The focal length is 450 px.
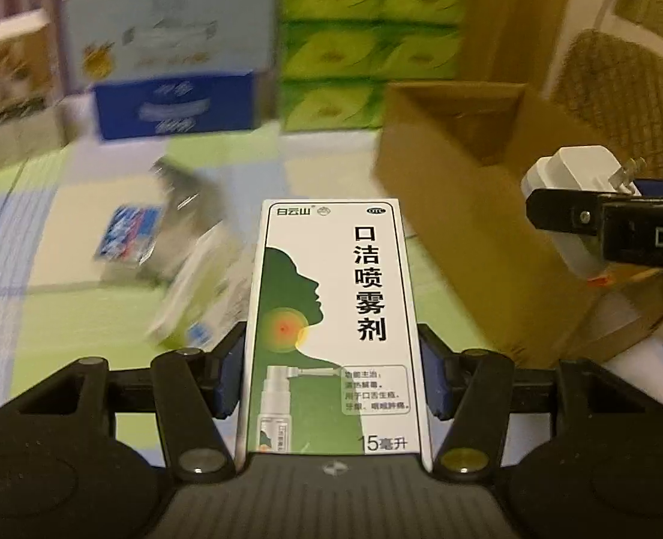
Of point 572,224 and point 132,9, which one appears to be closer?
point 572,224

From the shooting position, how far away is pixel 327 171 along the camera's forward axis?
21.47 inches

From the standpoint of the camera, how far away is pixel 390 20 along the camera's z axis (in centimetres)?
52.2

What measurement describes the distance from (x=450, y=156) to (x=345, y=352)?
0.284 m

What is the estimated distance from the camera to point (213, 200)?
1.438 feet

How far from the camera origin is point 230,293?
342 mm

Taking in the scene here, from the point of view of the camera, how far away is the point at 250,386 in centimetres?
12.5

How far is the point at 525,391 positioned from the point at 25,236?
1.611 ft

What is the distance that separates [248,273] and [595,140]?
398 millimetres

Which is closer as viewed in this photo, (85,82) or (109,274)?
(109,274)

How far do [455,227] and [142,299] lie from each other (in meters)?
0.286

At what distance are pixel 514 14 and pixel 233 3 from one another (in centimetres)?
67.2

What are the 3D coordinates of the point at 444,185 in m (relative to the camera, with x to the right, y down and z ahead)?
(0.102, -0.074, 0.388)

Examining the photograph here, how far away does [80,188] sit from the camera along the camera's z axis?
468 millimetres

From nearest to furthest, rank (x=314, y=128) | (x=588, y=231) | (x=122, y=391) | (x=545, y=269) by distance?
(x=122, y=391) < (x=588, y=231) < (x=545, y=269) < (x=314, y=128)

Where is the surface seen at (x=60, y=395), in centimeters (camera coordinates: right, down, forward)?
(-5.7, 2.8, 7.9)

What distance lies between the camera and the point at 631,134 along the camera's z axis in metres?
0.720

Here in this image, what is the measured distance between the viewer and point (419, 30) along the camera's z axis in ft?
1.766

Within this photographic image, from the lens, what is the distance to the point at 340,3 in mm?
491

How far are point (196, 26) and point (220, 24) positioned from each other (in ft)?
0.100

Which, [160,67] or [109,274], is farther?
[160,67]

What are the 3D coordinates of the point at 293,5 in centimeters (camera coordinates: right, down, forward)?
(-4.7, -32.1, 47.9)

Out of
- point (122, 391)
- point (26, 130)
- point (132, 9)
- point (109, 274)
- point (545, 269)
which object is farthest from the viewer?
point (26, 130)
